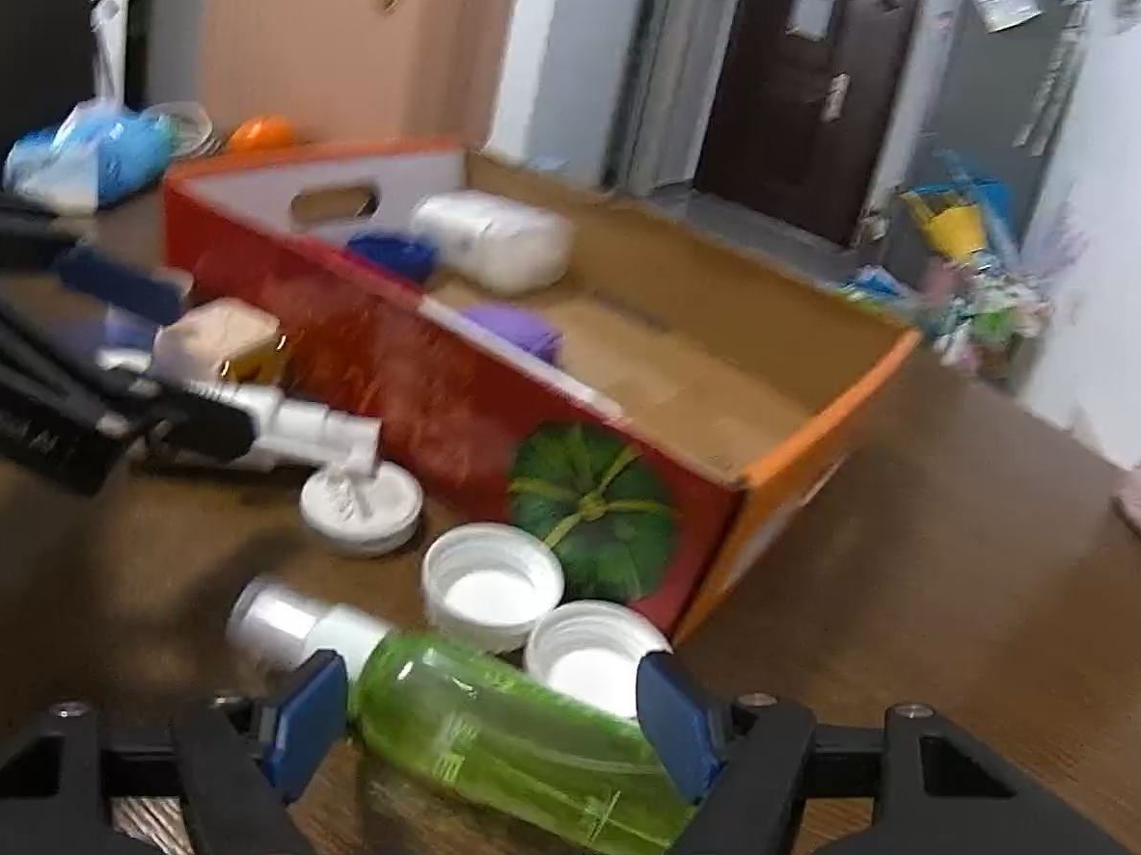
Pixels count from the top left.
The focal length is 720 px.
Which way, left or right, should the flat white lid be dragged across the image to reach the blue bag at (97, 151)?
Left
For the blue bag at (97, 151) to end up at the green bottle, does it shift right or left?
Right
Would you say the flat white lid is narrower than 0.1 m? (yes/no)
Yes
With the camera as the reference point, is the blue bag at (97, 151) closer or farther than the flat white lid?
Farther
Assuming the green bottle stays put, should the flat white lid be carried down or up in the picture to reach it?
Down
